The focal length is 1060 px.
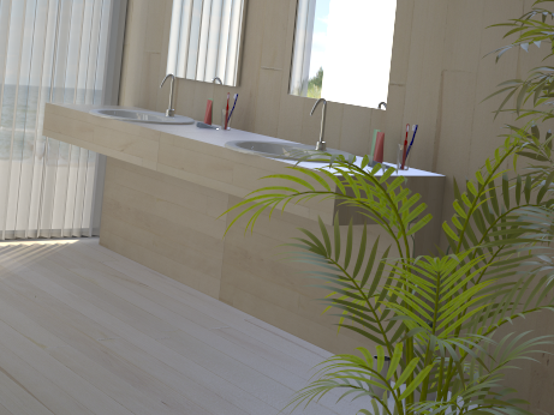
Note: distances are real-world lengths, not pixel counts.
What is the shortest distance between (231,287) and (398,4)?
1539 millimetres

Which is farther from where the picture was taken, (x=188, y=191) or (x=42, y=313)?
(x=188, y=191)

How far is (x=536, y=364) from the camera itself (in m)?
3.72

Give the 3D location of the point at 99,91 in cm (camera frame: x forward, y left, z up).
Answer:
(586, 99, 64)

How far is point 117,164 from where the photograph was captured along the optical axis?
5.78 meters

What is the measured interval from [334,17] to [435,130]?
78cm

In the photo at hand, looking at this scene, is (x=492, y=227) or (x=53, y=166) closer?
(x=492, y=227)

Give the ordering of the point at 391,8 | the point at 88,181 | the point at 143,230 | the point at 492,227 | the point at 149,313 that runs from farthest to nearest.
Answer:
the point at 88,181 > the point at 143,230 > the point at 149,313 > the point at 391,8 > the point at 492,227

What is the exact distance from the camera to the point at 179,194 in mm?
5267

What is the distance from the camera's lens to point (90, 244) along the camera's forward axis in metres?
5.94

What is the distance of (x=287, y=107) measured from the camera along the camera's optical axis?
188 inches

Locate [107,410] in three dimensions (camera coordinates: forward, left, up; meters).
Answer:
(3.48, 0.54, -0.64)

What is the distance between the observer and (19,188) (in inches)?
226

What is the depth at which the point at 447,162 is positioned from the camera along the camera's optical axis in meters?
4.01

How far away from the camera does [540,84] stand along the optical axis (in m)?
2.57

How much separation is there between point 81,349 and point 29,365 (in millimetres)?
275

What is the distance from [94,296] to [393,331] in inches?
57.6

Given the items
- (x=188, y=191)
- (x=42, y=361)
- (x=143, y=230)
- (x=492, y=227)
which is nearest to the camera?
(x=492, y=227)

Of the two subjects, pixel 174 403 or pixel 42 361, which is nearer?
pixel 174 403

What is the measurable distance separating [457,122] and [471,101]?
106mm

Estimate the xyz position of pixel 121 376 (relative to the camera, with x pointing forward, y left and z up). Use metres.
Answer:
(3.82, 0.54, -0.58)

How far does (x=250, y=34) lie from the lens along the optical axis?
5001 mm

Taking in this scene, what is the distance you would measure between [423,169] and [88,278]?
1.86 meters
